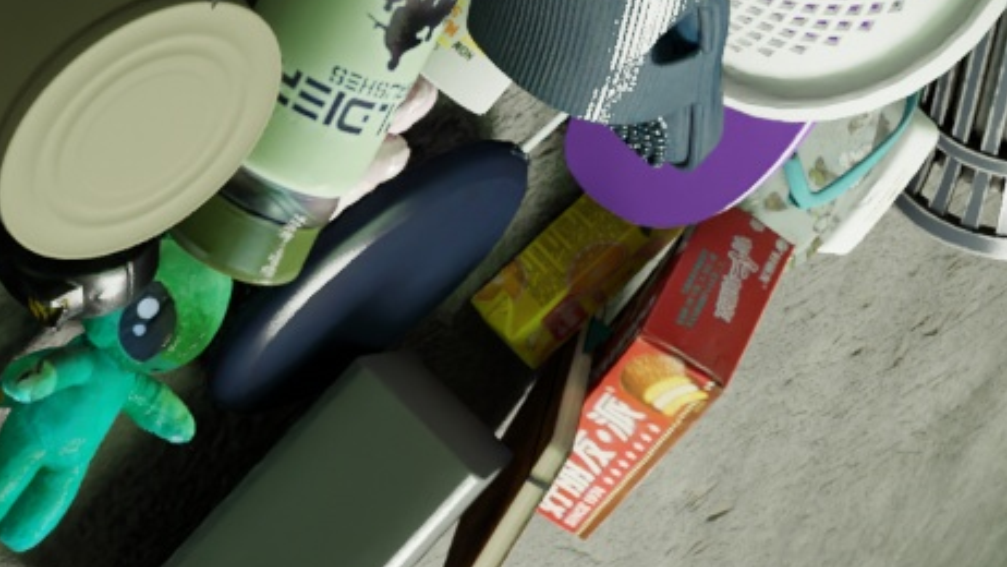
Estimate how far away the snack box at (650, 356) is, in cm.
119.5
